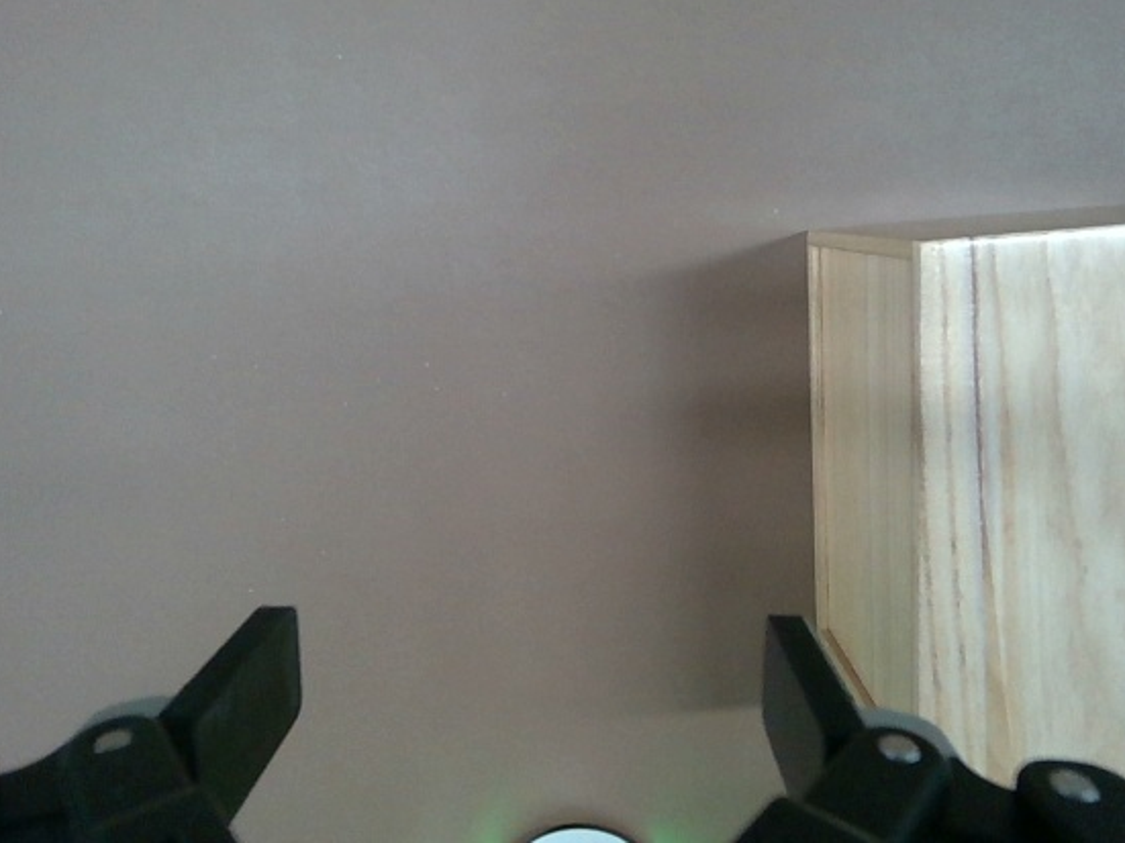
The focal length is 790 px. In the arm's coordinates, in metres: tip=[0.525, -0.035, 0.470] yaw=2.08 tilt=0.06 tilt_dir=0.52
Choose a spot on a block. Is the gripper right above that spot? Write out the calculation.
Block: pixel (1021, 372)
Spot straight below the gripper: (569, 354)
Error right in the picture ≈ 0.247 m
Error up in the picture ≈ 0.013 m, after correcting for the viewing angle (in raw pixels, the point is below the landing spot)
Picture right, in the arm's axes = (cos(yaw), sin(yaw)) = (cos(2.08), sin(2.08)) = (-0.487, 0.873)
Picture up, in the arm's axes = (-sin(yaw), cos(yaw)) = (-0.873, -0.487)
Move = error right × picture right + error up × picture up = 0.247 × (-0.487, 0.873) + 0.013 × (-0.873, -0.487) = (-0.132, 0.209) m
New position = tip + move = (0.525, -0.035) + (-0.132, 0.209) = (0.393, 0.174) m
Length of the move = √((-0.132)² + 0.209²) = 0.247 m
Lined up (within 0.02 m)? 0.247 ≥ 0.02, so no
